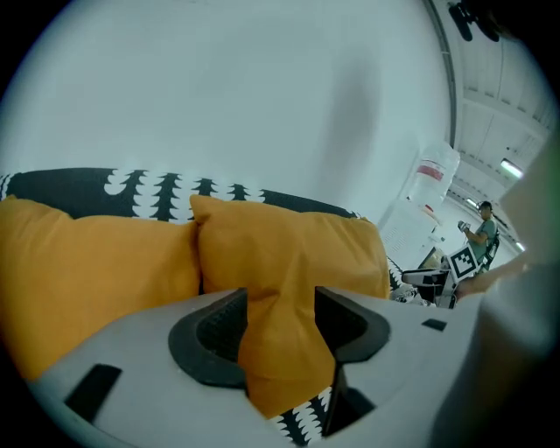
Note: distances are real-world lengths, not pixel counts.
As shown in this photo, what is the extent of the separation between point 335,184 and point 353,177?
9.5 cm

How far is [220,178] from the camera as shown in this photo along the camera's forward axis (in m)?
0.259

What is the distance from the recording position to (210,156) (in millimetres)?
227

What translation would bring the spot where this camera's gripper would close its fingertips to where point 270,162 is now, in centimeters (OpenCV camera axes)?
(-3.4, -19.0, 18.1)

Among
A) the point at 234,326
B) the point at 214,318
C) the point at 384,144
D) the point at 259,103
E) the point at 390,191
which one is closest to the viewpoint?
the point at 214,318

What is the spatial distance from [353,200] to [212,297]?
58.5 cm

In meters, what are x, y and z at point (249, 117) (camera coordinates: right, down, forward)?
(-0.064, -0.206, 0.220)

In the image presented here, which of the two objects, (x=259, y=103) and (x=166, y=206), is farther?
(x=259, y=103)

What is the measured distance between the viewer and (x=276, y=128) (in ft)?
0.832

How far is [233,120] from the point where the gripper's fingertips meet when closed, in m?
0.286

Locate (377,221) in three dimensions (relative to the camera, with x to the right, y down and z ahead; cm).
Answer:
(65.4, 0.6, 78.9)

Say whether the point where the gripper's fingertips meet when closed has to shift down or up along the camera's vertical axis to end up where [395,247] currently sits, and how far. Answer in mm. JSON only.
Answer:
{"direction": "down", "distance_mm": 122}

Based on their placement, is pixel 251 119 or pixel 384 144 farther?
pixel 384 144

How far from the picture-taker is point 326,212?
405 millimetres

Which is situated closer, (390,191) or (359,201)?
(359,201)

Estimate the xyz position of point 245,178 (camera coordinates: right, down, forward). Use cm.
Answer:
(-8.2, -9.5, 28.4)

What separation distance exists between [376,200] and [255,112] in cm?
71.4

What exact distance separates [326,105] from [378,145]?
1.037 ft

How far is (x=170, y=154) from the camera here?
0.616 ft

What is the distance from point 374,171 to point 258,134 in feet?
1.693

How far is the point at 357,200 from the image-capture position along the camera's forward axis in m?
0.536

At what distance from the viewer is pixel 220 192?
0.771 ft

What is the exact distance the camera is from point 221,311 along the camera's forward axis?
0.228 feet

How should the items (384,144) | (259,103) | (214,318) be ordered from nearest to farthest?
(214,318), (259,103), (384,144)

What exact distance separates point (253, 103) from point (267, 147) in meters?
0.096

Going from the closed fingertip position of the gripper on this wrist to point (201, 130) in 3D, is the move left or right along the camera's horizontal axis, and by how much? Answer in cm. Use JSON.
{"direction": "left", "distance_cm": 15.7}

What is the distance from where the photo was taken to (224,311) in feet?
0.238
